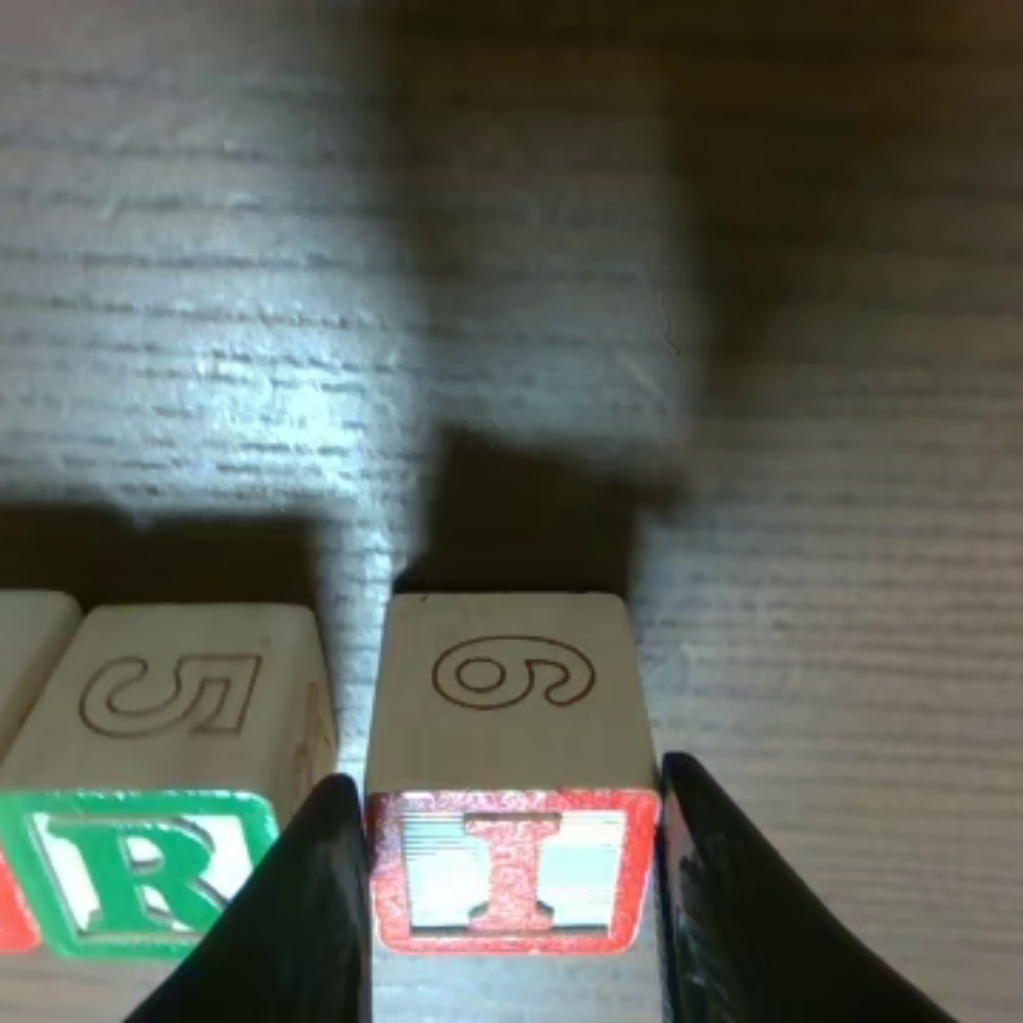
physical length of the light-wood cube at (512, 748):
4.0 cm
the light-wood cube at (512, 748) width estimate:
2.8 cm
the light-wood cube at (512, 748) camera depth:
9.4 cm
